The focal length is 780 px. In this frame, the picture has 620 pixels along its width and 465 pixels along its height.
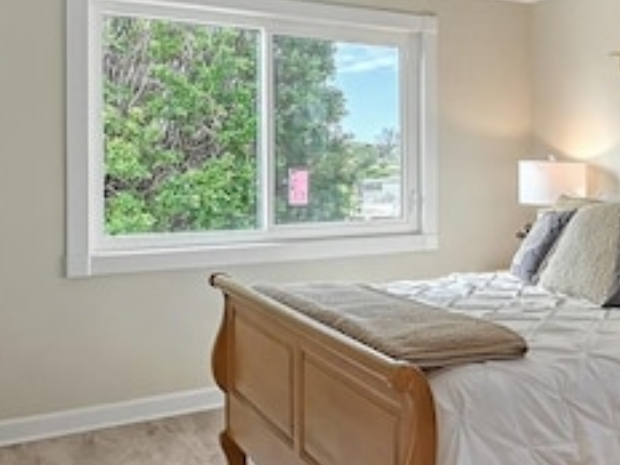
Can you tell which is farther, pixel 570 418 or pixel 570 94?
pixel 570 94

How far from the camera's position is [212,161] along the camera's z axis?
4548 mm

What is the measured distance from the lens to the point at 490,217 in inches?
203

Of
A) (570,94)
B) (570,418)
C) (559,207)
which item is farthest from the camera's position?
(570,94)

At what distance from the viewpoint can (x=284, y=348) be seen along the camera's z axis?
9.53ft

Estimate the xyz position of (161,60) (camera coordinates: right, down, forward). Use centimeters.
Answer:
(-76, -94, 439)

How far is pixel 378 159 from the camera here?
16.2ft

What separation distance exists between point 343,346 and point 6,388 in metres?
2.36

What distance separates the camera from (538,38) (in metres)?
5.06

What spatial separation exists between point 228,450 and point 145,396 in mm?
1013

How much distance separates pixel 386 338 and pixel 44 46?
2.60m

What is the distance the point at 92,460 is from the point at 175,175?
1463mm

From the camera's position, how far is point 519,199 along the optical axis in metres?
4.98

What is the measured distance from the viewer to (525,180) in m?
4.67

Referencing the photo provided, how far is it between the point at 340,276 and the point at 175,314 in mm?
953

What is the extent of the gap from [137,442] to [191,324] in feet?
2.15

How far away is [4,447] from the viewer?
4110 mm

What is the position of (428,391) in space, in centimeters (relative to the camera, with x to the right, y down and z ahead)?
(31, 40, 201)

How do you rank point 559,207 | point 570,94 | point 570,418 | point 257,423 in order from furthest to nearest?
point 570,94
point 559,207
point 257,423
point 570,418

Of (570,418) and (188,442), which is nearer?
(570,418)

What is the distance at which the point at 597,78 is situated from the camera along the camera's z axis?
4549mm

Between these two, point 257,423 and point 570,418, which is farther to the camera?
point 257,423

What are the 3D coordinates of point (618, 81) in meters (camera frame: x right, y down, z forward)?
(1.84, -0.90, 4.38)
